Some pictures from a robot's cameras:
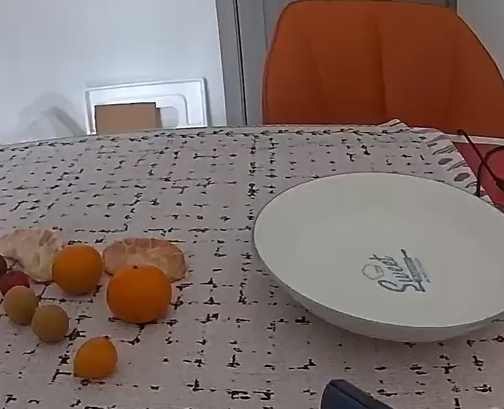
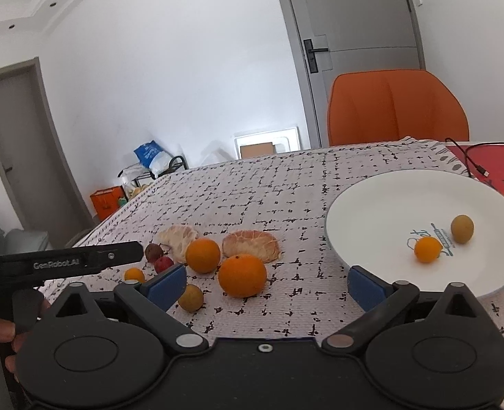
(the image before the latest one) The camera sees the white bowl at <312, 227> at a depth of 39.9 centimeters.
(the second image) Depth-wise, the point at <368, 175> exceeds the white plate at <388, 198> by 10.1 centimeters.
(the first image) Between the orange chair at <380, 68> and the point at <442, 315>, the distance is 69.0 centimeters.
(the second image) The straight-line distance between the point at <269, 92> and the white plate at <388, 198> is 155.1 centimeters.
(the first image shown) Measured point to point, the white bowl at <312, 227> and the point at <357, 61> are 58.7 centimeters apart.
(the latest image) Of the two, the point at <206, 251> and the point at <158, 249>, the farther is the point at <158, 249>.
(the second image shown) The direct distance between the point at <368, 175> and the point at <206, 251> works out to 26.7 centimeters.
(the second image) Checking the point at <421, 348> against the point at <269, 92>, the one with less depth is the point at <421, 348>.
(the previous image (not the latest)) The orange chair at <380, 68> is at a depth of 91.0 centimeters.
